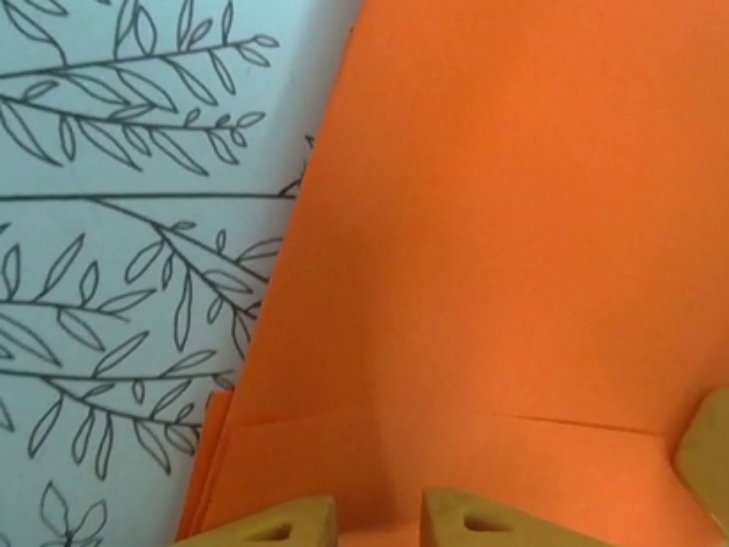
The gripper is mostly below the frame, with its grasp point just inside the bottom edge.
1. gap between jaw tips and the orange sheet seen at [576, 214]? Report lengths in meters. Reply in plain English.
About 0.051 metres.
